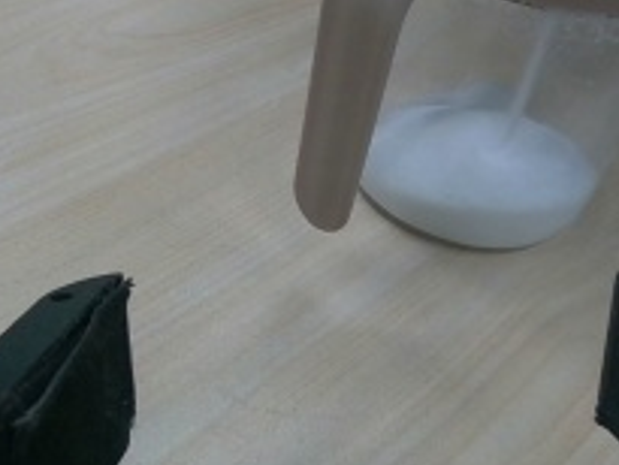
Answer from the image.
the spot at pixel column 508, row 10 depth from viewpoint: 14.1 centimetres
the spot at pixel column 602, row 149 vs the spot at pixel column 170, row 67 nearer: the spot at pixel column 602, row 149
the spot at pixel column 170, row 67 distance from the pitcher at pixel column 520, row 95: 13.1 centimetres
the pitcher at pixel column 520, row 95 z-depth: 15.5 centimetres
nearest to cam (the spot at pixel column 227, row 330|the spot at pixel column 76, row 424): the spot at pixel column 76, row 424
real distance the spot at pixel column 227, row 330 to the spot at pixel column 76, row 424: 8.9 centimetres
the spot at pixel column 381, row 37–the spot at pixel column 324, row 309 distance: 7.5 centimetres
